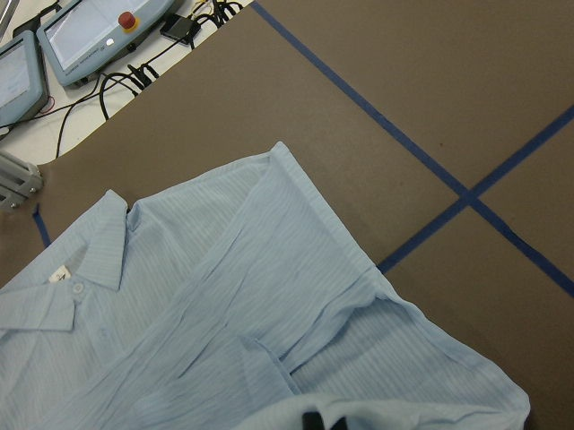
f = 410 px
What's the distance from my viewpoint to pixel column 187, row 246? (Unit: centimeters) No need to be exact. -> 45
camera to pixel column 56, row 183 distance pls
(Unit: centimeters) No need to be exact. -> 56
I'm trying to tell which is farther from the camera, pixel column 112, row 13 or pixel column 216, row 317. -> pixel column 112, row 13
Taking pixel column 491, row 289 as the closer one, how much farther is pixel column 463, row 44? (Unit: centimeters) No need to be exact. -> 10
